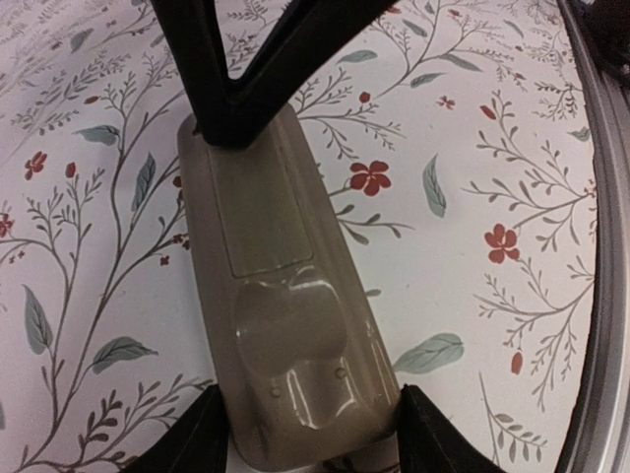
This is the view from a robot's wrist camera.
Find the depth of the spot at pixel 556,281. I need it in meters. 0.12
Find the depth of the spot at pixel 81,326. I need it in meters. 0.10
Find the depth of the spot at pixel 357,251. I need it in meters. 0.12
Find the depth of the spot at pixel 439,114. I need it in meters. 0.15
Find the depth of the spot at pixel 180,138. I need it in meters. 0.12
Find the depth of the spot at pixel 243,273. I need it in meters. 0.09
